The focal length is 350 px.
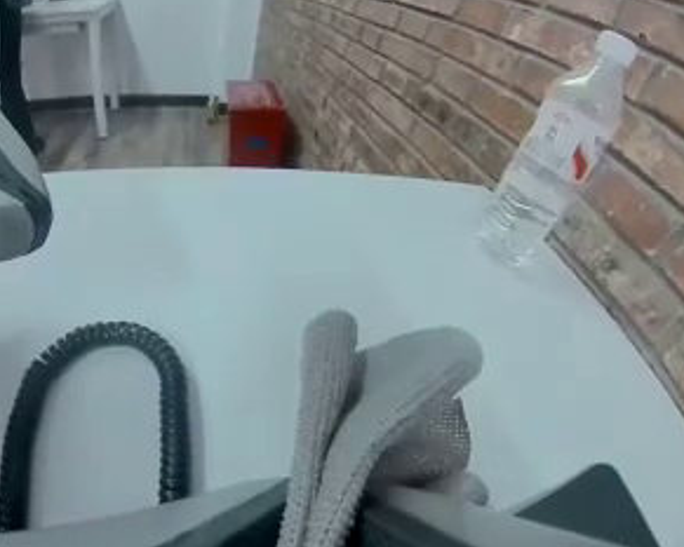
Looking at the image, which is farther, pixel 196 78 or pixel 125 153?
pixel 196 78

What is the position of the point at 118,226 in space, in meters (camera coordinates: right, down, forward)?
(-0.176, -0.040, 0.251)

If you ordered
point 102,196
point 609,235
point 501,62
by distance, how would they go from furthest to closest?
point 501,62, point 609,235, point 102,196

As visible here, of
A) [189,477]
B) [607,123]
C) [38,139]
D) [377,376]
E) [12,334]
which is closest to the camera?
[377,376]

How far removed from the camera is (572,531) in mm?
78

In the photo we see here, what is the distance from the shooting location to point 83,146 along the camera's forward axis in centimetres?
172.7

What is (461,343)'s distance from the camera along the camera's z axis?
4.74 inches

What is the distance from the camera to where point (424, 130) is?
639 mm

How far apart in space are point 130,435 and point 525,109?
543 mm

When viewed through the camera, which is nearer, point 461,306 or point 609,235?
point 461,306

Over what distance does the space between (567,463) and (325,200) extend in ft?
0.984

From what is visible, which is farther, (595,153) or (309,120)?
(309,120)

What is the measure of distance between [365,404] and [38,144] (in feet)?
7.933

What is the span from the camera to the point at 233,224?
286 mm

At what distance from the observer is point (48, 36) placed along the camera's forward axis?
163.5 cm

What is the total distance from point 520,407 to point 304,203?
0.252 metres

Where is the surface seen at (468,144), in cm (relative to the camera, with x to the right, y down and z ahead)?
(20.0, -20.5, 53.7)

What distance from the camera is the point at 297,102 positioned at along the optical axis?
1330mm

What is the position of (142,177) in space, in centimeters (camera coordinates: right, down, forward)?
(-18.9, -9.5, 30.6)

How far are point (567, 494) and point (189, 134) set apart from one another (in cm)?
240.8

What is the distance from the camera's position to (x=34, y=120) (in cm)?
186.7

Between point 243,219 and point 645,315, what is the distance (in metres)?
0.406

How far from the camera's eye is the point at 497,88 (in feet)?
1.555
